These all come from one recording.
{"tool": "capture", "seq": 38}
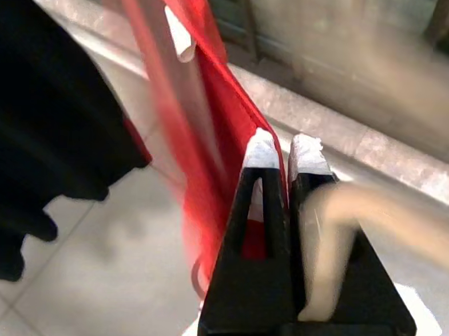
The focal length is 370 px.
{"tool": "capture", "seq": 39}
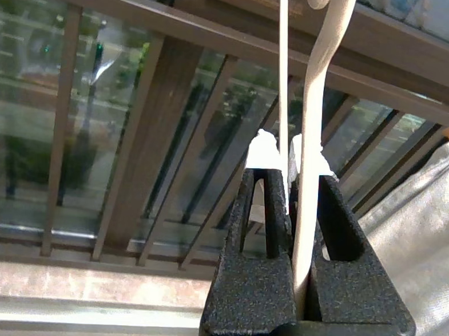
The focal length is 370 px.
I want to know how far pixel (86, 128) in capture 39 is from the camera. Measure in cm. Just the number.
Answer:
81.4
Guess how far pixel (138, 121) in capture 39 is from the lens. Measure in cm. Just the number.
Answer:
77.0
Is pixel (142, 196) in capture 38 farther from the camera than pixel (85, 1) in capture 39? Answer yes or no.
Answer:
Yes
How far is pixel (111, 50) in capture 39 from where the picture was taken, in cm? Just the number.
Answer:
67.8
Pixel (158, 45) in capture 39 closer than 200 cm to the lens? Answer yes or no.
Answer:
Yes
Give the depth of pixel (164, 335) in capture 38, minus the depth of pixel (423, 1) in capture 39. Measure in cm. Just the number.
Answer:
39.2
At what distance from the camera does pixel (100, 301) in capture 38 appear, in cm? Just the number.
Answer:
113.9
